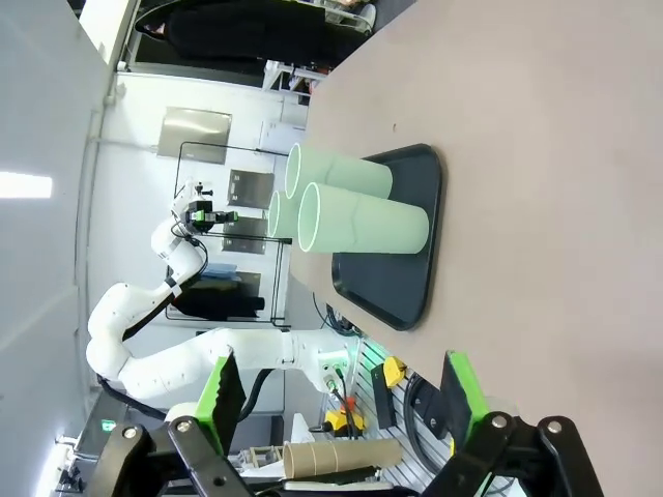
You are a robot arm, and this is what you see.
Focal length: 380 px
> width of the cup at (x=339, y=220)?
It's about 0.070m across.
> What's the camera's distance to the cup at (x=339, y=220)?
Maybe 0.432m.
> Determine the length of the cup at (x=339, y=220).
I'd guess 0.173m.
